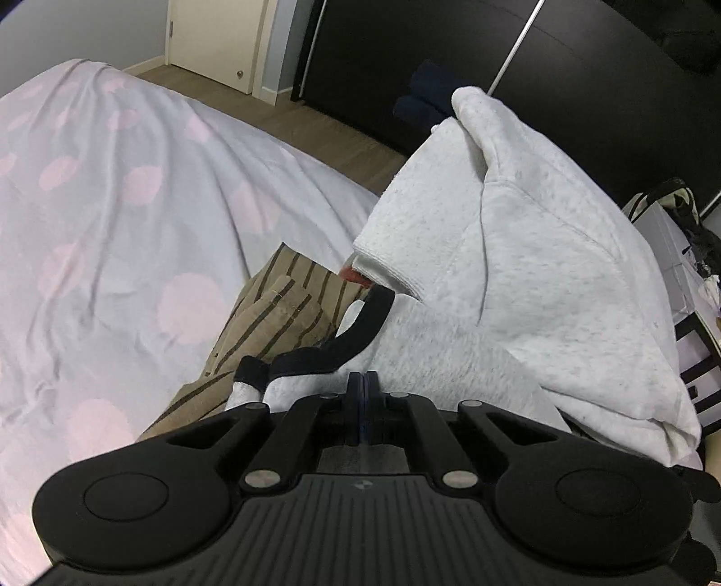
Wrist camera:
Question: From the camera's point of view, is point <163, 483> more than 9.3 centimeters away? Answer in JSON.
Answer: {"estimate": false}

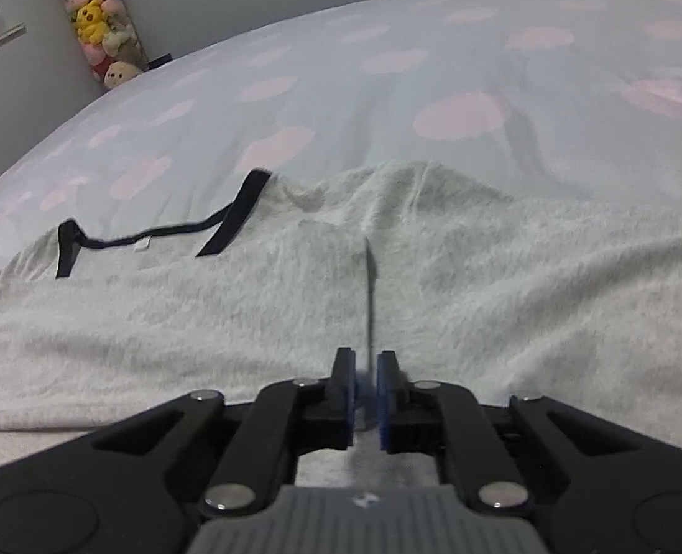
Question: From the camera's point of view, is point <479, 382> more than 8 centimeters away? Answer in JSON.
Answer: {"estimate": true}

